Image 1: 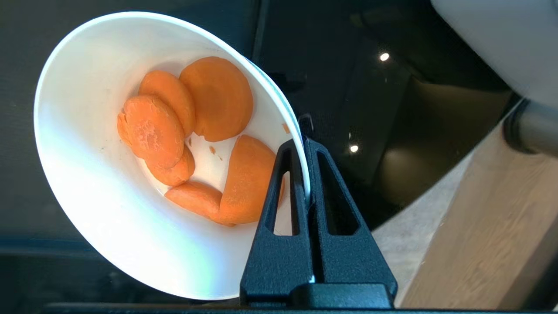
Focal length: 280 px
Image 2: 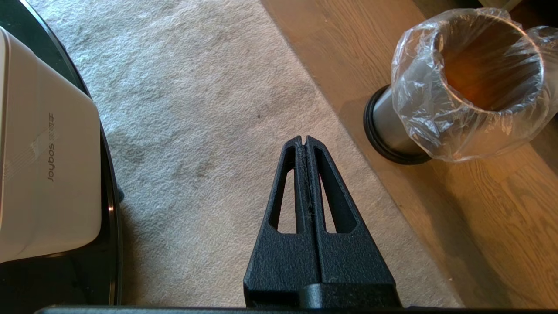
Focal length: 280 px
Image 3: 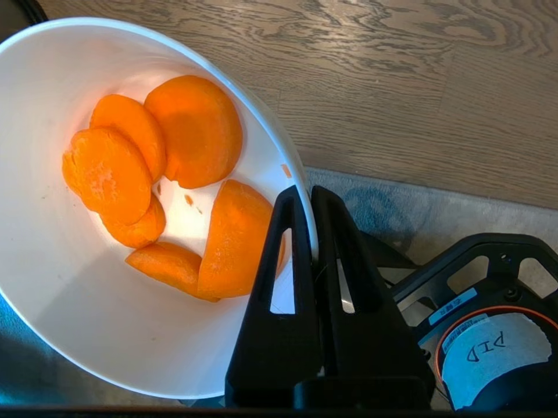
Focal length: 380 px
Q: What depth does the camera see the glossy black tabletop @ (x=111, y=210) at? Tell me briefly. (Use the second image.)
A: It's about 0.269 m away.
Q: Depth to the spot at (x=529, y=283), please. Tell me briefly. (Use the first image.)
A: 1.035 m.
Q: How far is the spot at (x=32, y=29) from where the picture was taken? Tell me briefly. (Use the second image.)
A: 0.300 m.
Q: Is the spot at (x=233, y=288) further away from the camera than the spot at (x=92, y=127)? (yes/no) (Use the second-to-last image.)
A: yes
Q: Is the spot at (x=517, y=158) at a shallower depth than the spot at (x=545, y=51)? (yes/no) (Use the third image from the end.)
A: no
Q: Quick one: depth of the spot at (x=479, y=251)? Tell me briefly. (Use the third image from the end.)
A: It's about 0.920 m away.
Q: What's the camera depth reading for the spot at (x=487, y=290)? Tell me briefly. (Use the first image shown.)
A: Its depth is about 1.008 m.
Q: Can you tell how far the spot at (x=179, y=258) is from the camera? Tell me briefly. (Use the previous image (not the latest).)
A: 0.678 m.
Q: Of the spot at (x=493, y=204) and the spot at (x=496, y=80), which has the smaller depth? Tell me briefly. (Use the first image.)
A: Pretty sure it's the spot at (x=496, y=80).
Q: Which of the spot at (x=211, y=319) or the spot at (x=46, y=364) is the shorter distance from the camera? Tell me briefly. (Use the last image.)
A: The spot at (x=211, y=319) is closer.
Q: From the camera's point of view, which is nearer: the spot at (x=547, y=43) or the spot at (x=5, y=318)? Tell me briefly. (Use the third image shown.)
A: The spot at (x=547, y=43).
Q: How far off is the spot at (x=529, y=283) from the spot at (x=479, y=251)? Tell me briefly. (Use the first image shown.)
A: ~0.337 m
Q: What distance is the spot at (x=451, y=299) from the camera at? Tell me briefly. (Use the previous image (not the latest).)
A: Maybe 0.679 m.
